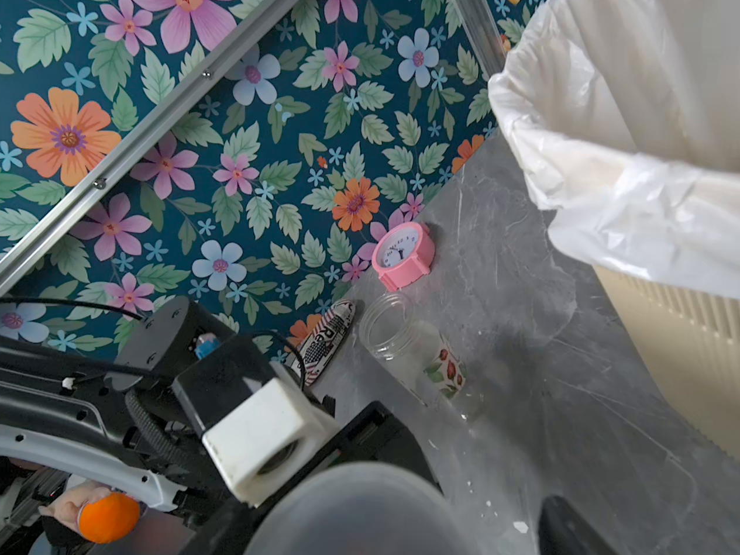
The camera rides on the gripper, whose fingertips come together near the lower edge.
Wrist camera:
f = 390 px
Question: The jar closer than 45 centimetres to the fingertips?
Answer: Yes

